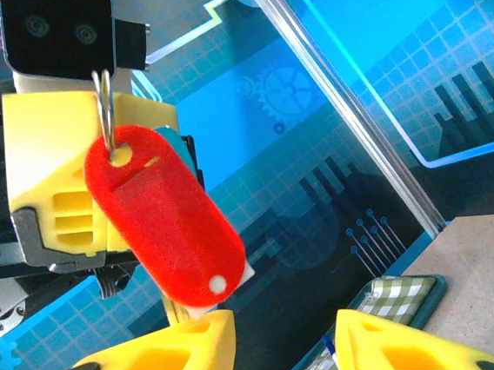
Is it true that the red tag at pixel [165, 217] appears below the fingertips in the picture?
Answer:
no
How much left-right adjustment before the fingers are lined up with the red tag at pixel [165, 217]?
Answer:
left by 1.0 inches
